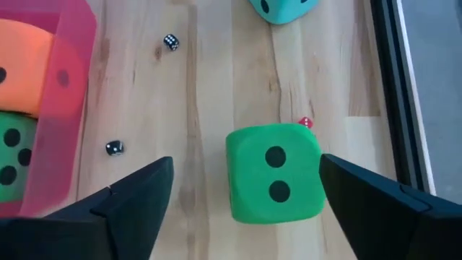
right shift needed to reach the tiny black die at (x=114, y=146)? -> No
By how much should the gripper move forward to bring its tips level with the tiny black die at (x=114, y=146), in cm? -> ~13 centimetres
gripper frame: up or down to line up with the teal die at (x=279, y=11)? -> Up
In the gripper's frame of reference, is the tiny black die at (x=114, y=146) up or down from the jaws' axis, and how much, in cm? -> Down by 5 centimetres
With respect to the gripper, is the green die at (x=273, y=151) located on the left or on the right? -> Right
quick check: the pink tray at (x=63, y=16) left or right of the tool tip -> Left
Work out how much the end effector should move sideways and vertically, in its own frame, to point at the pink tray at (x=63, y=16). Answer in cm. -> Left by 17 centimetres; up by 8 centimetres
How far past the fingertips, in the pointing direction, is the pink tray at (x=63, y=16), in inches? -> ~6 inches
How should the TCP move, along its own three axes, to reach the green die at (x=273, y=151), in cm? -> Right by 2 centimetres; down by 3 centimetres; forward by 8 centimetres
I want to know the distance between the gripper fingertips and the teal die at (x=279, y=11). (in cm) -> ~22 centimetres
